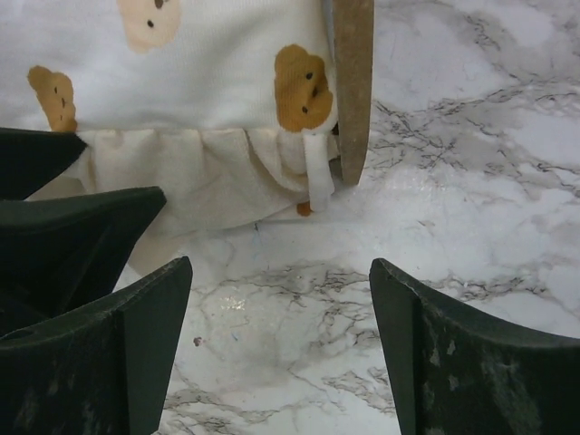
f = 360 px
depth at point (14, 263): 0.126 meters
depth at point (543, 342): 0.061 meters
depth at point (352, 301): 0.312 meters
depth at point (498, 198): 0.294 meters
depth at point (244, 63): 0.171 meters
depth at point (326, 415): 0.315 meters
